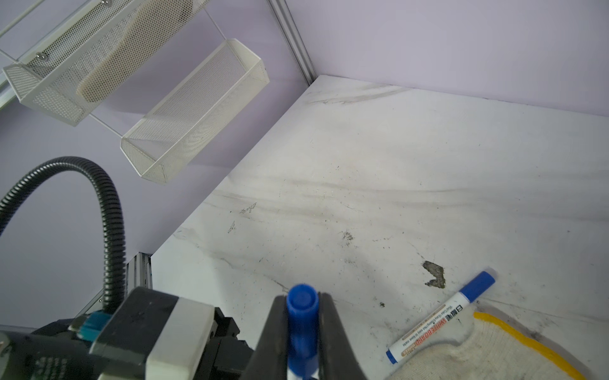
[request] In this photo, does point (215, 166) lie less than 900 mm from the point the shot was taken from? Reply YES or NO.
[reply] YES
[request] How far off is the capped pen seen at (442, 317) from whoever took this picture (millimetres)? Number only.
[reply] 227
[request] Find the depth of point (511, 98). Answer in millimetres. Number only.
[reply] 319
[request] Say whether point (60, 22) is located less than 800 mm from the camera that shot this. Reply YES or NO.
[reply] YES
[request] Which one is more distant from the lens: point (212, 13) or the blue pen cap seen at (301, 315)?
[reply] point (212, 13)
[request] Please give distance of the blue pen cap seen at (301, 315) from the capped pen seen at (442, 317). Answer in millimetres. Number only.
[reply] 232
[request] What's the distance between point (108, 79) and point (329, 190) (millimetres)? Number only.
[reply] 407
